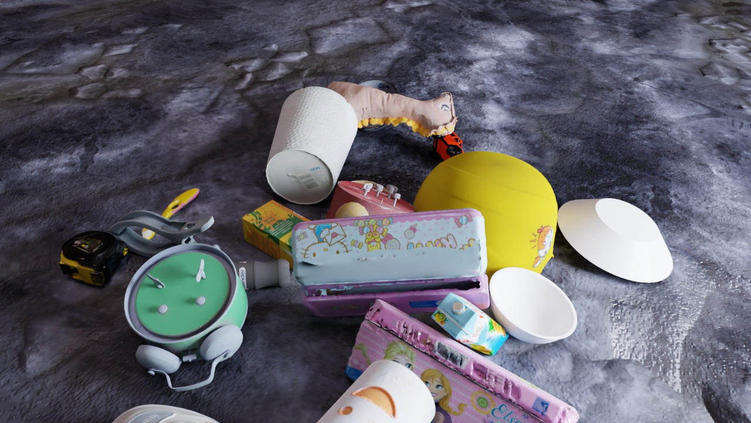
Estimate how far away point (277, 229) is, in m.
0.725
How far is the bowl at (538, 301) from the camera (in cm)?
65.1
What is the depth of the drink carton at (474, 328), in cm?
58.4
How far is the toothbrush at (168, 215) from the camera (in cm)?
79.4
